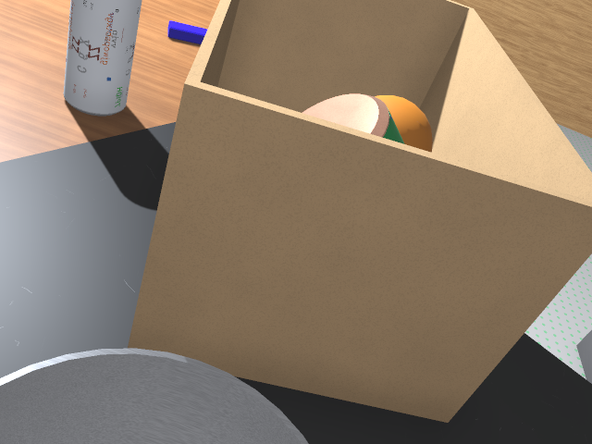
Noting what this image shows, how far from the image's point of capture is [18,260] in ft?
1.138

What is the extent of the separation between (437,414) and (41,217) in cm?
28.6

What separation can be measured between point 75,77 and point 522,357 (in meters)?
0.418

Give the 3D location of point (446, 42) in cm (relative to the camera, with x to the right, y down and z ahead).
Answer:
(13.4, -16.0, 50.6)

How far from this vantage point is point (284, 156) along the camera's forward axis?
24.0 cm

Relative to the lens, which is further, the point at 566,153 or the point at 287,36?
the point at 287,36

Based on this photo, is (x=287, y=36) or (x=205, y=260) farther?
(x=287, y=36)

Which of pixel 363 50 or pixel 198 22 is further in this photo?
pixel 198 22

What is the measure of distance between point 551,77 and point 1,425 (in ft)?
11.354

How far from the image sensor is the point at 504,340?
0.307 m

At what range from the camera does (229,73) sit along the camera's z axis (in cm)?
52.9

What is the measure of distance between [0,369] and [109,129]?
24.9 cm

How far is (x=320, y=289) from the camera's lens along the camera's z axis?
0.943ft

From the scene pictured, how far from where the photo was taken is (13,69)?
1.674 feet

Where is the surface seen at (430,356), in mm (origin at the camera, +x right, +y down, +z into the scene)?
(75, 75, 317)

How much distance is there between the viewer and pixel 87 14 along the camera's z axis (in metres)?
0.438

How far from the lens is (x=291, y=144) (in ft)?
0.777
